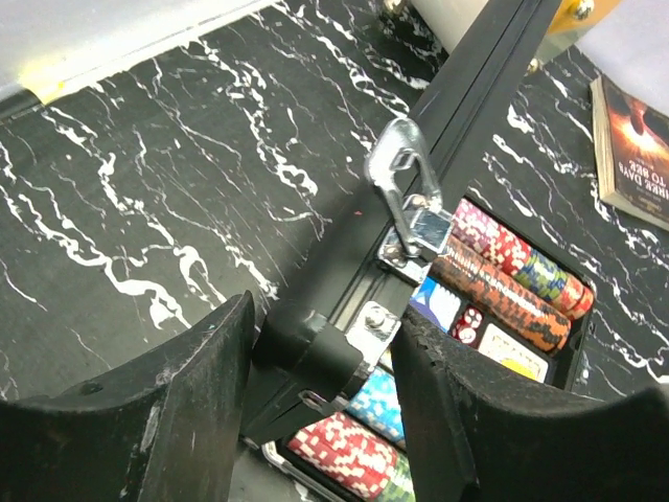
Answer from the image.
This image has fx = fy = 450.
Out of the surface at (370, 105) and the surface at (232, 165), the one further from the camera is the surface at (370, 105).
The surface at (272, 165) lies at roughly 41.8 cm from the camera.
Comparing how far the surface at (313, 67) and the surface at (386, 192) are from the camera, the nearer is the surface at (386, 192).
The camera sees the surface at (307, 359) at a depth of 11.3 cm.
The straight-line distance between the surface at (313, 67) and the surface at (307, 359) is 43.6 cm.
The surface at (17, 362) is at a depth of 29.0 cm.
